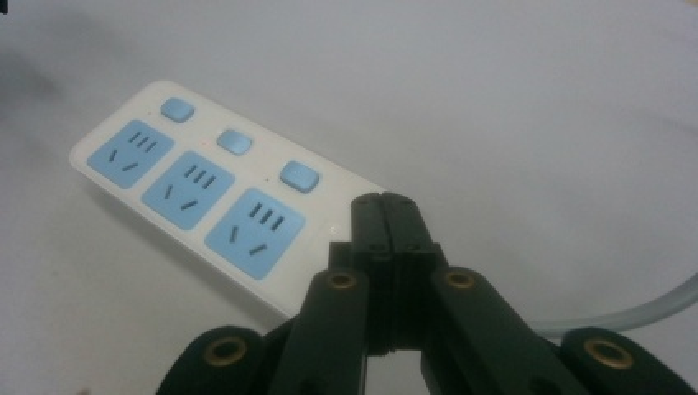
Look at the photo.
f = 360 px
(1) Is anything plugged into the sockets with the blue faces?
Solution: No, they're all empty.
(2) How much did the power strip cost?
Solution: The photo doesn't show what it cost, so I can't tell.
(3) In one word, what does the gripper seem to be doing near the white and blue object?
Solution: Reaching
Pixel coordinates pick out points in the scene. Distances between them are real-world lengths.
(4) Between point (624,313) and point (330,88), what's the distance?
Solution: 19.7 cm
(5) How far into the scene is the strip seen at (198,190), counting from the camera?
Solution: 17.0 cm
